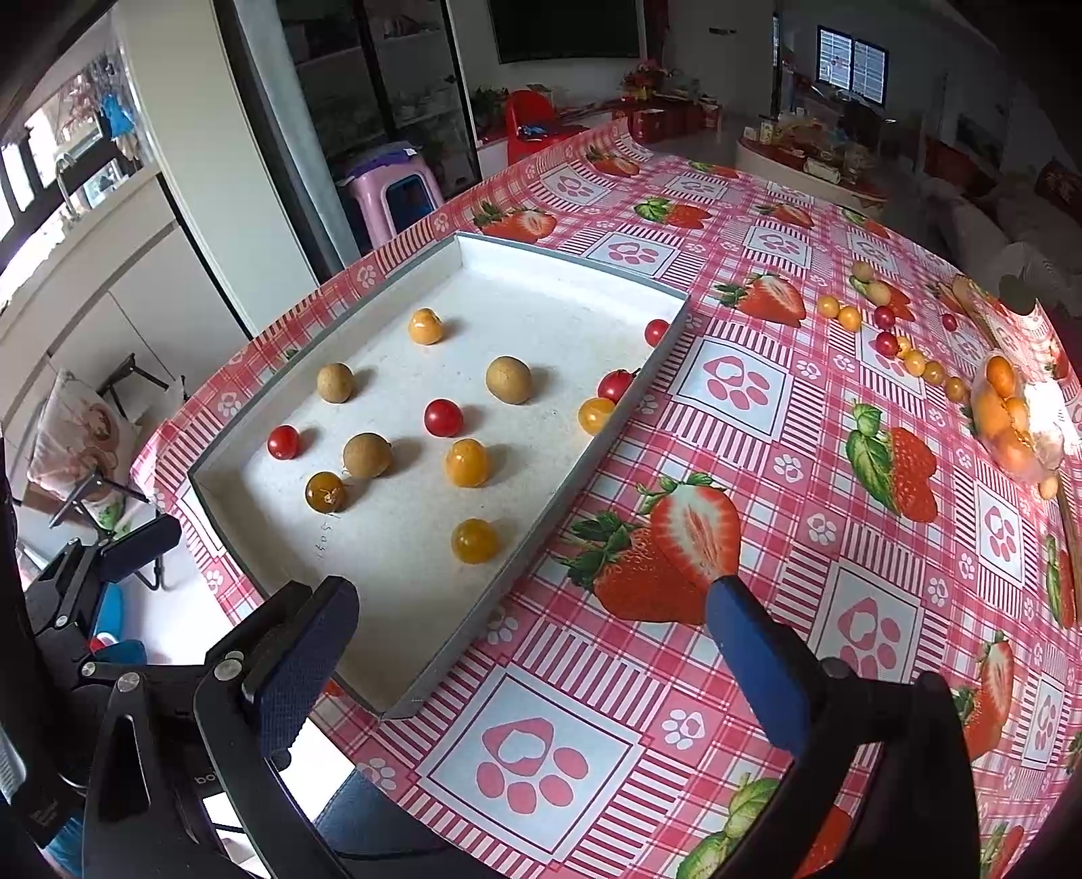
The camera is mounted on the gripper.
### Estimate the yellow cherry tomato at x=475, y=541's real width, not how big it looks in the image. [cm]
2.1

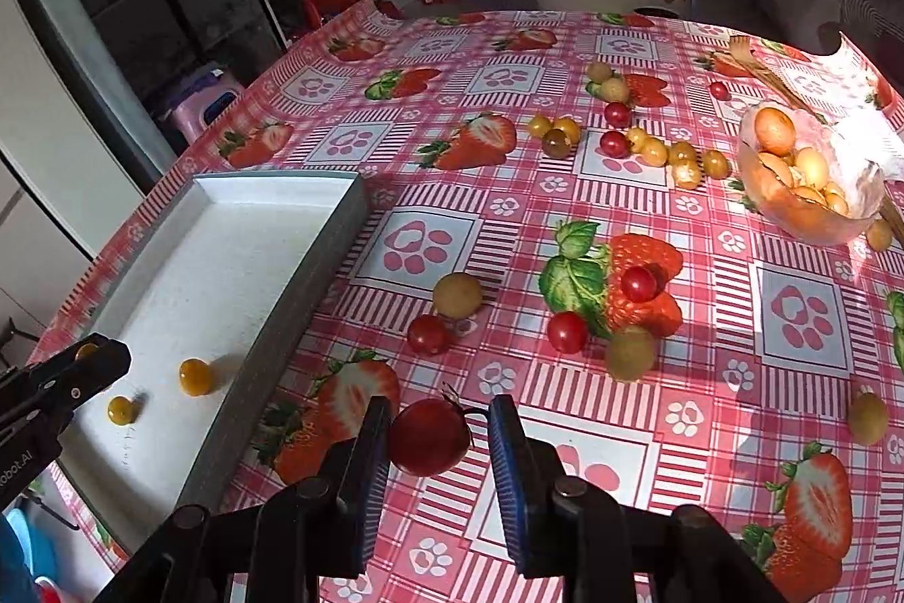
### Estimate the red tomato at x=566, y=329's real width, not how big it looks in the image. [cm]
2.1

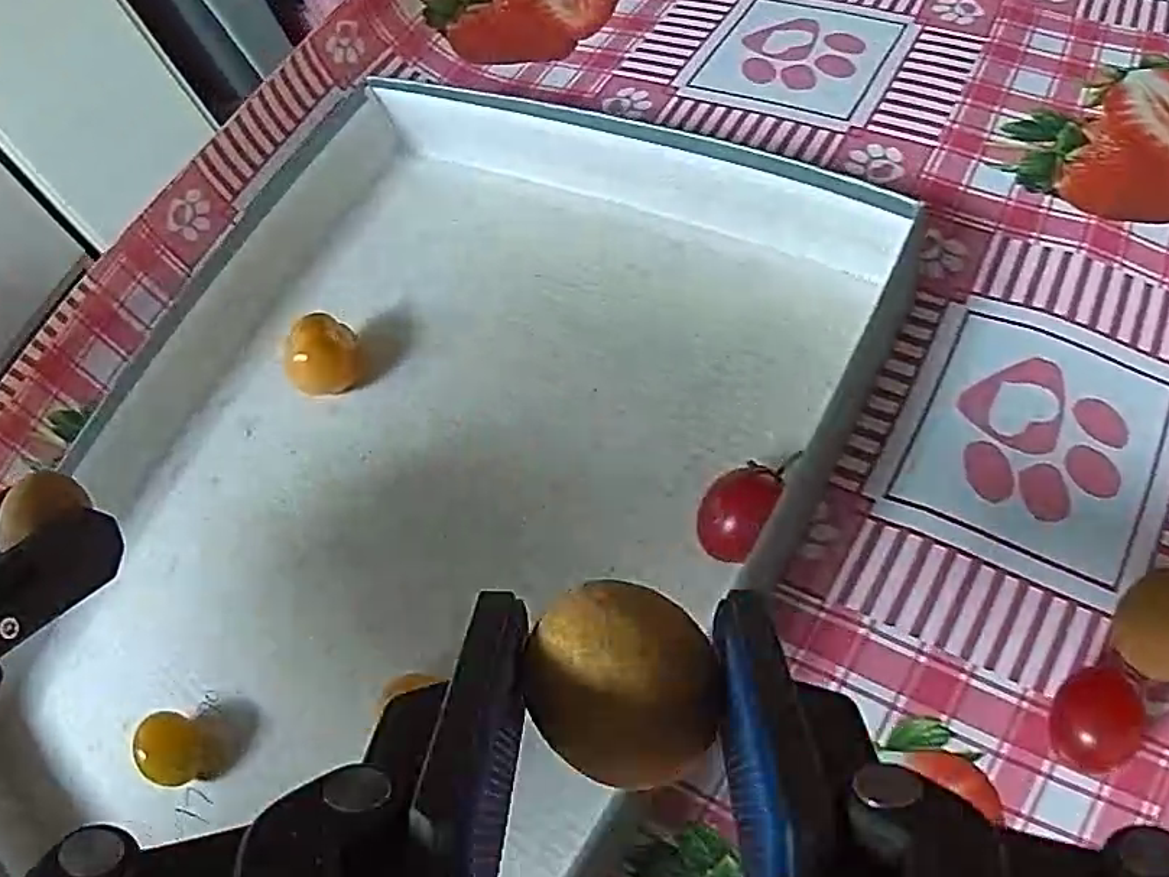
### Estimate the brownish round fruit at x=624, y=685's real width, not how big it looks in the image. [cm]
2.7

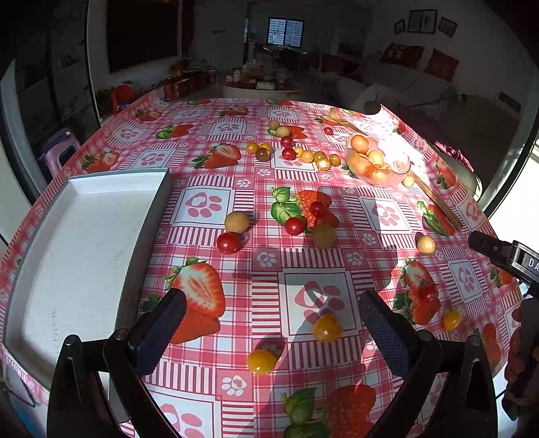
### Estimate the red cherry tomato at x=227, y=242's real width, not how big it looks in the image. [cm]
2.2

